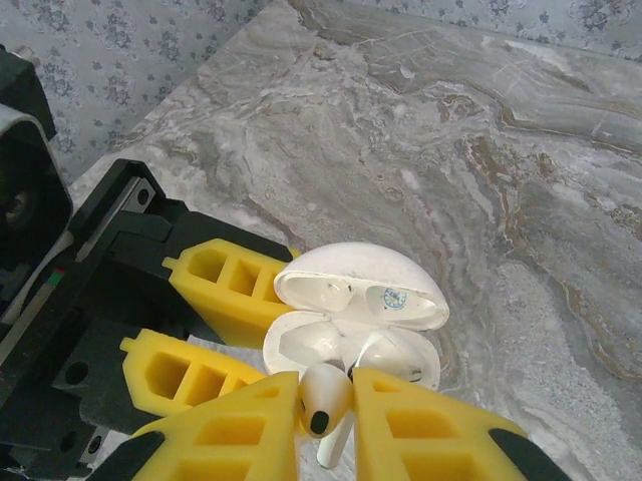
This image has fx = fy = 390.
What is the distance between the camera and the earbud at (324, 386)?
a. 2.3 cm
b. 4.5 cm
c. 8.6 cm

c. 8.6 cm

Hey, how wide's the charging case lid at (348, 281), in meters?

0.022 m

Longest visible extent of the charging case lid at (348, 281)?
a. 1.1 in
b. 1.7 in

b. 1.7 in

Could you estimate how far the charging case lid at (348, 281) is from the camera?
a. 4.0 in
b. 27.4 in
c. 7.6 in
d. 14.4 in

a. 4.0 in

